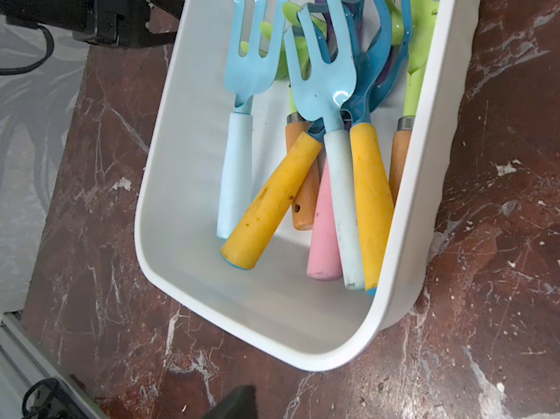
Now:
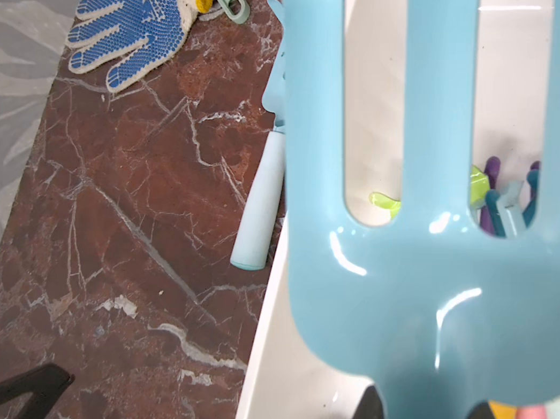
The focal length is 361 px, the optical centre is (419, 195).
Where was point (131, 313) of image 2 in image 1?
[128, 187]
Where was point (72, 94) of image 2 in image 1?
[101, 50]
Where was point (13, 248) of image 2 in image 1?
[67, 163]
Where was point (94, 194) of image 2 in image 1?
[110, 113]
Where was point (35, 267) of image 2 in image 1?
[78, 173]
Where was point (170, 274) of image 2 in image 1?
hidden
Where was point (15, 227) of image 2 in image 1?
[68, 150]
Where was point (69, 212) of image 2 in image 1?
[97, 130]
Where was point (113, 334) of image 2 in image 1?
[118, 204]
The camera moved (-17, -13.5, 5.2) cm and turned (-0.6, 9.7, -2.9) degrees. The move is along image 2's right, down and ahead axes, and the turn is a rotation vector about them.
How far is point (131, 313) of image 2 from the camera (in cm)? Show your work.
Same point in image 1: (128, 187)
Lens distortion: small, but non-square pixels can throw off triangulation
Estimated depth ≈ 33.0 cm
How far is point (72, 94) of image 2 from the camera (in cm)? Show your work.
Same point in image 1: (101, 50)
Lens distortion: small, but non-square pixels can throw off triangulation
Estimated depth ≈ 40.9 cm
